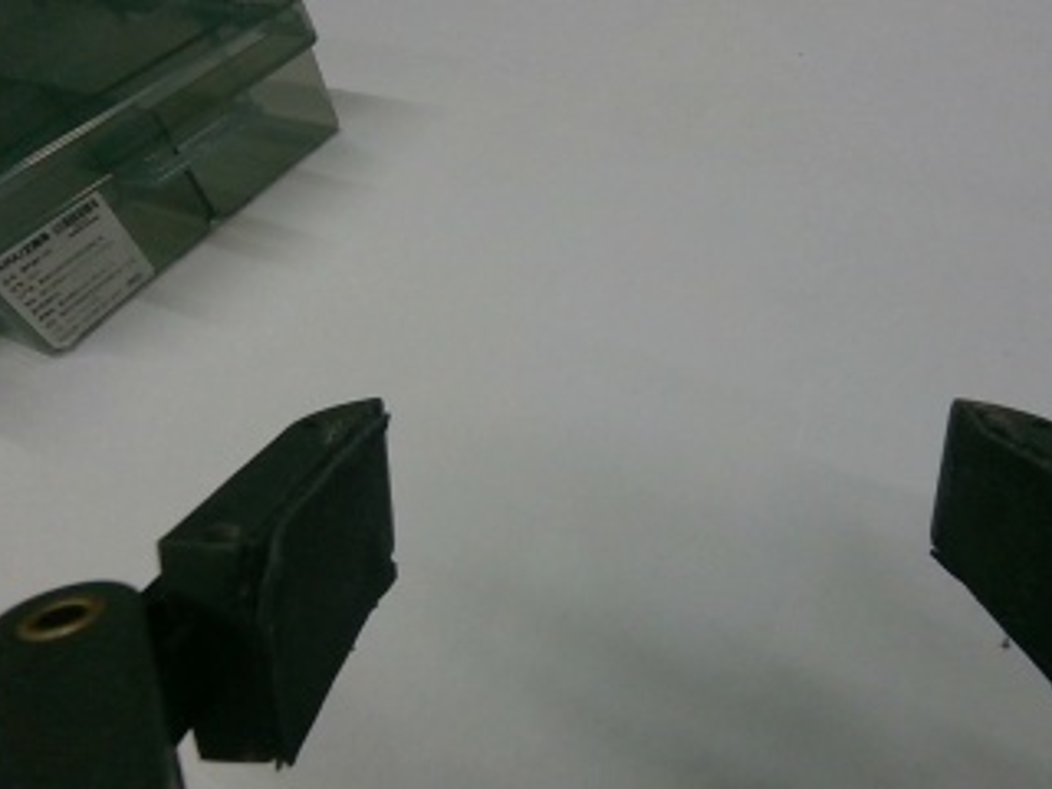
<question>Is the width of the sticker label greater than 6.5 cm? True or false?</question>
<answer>false</answer>
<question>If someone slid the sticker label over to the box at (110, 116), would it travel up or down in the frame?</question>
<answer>up</answer>
